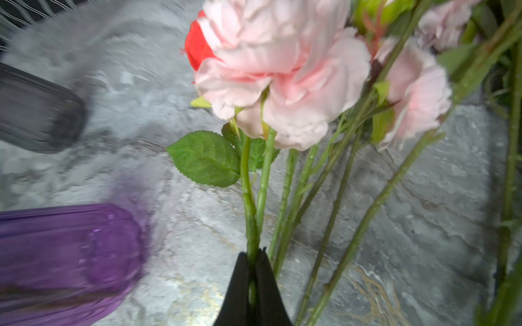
> Dragging the pink bloom located at column 419, row 94 to the right in the image: toward the centre or away from the centre?
away from the centre
> If things can only be pushed rightward in the camera's view, which of the flower stem located at column 301, row 313 or the pink bloom located at column 419, row 94 should be pushed to widen the gap between them?
the pink bloom
